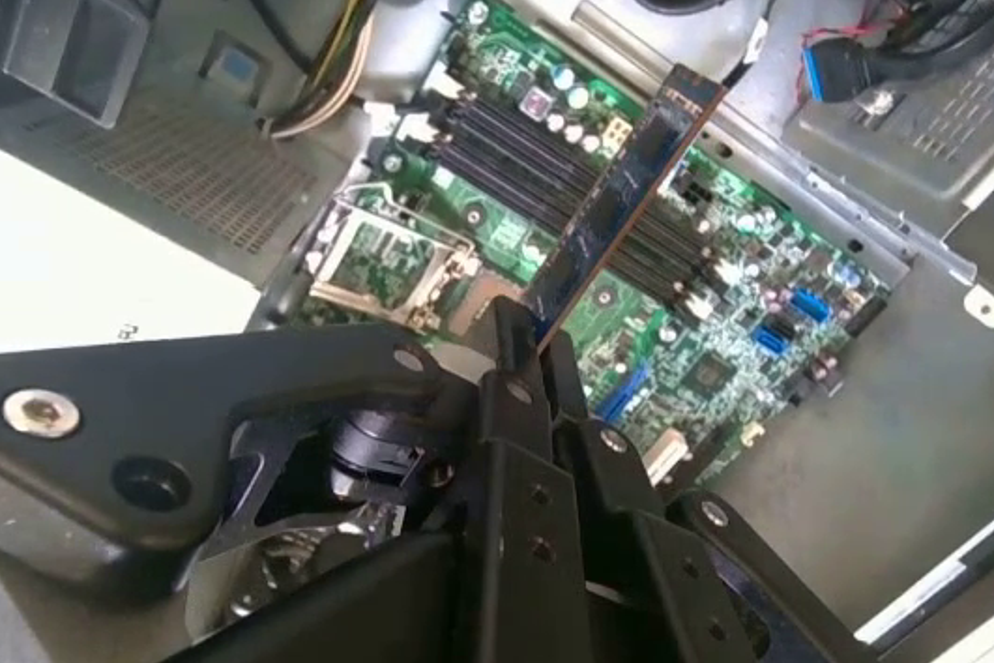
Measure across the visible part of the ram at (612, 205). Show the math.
Actual span ≈ 5.6 cm
Edges: (534, 316), (703, 78)
Apparent span = √((703 − 534)² + (316 − 78)²) = 292 px
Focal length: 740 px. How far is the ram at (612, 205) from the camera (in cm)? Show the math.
Depth = focal length × actual span ÷ apparent span = 740 × 5.6 ÷ 292 = 14.2 cm
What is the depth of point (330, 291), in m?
0.338
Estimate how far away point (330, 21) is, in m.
0.311
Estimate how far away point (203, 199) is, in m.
0.231
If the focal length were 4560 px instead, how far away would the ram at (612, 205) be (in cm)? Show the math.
Depth = focal length × actual span ÷ apparent span = 4560 × 5.6 ÷ 292 = 87.5 cm
